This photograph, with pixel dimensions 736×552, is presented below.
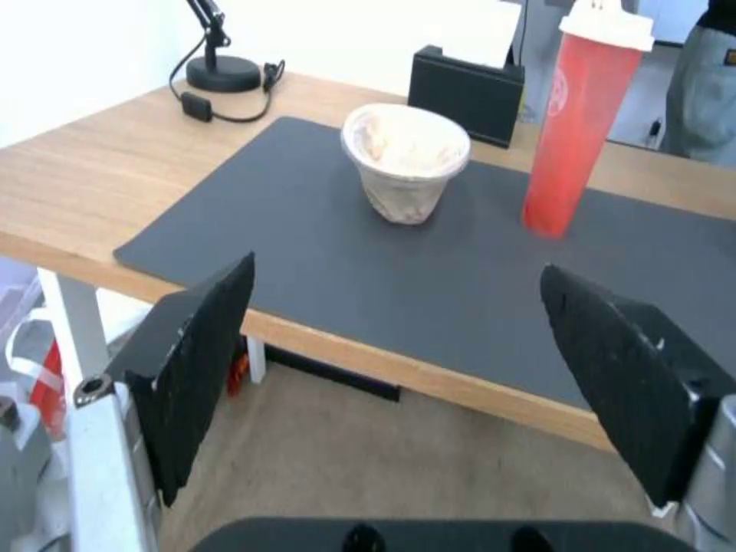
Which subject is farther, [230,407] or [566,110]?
[230,407]

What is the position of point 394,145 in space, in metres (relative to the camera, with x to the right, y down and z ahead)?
(0.040, -0.134, 0.525)

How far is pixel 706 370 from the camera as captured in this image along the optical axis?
0.243 feet

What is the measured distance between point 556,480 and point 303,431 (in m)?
0.818

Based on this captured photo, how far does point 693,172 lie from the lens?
0.709 meters

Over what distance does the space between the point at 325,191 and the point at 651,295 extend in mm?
378

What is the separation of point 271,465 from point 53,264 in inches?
34.94

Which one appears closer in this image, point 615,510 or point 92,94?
point 92,94

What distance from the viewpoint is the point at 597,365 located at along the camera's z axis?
9.6cm

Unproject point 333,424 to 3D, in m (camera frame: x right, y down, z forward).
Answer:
(-0.106, 0.376, 1.224)

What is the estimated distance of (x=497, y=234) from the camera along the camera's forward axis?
0.452 metres

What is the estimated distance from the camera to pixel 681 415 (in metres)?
0.073

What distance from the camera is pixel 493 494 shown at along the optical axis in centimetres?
113.3

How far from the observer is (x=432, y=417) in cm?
128.5

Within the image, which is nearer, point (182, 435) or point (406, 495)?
point (182, 435)

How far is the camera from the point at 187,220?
38.5 cm

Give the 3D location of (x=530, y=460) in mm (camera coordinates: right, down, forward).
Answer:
(542, 467, 1216)

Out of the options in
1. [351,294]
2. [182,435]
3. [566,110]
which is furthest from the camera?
[566,110]

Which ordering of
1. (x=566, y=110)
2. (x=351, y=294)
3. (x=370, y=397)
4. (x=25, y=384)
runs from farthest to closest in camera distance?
1. (x=370, y=397)
2. (x=25, y=384)
3. (x=566, y=110)
4. (x=351, y=294)

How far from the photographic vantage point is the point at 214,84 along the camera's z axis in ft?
2.199

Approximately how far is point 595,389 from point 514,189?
0.488 meters

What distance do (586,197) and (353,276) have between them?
0.412 metres

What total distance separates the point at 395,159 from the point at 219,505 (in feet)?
2.927
